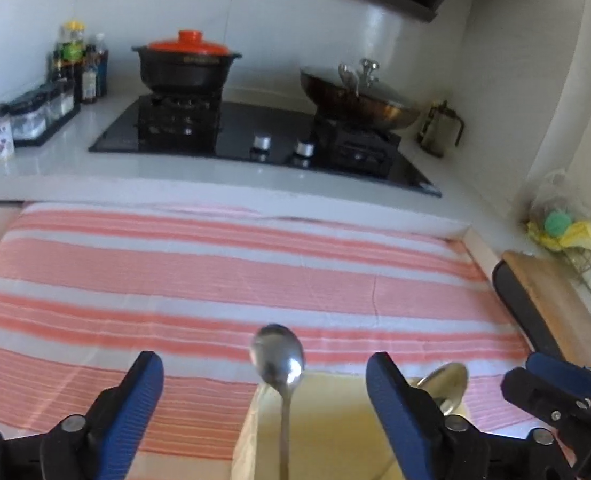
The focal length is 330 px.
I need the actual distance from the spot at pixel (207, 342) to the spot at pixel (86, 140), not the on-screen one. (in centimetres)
Around 49.7 centimetres
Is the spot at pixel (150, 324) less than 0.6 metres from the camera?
Yes
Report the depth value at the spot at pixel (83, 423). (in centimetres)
Around 6.5 centimetres
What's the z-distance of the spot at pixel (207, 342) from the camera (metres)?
Around 0.333 metres
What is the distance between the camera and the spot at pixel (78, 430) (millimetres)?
Around 62 millimetres
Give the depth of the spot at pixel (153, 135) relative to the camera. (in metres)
Around 0.598 metres
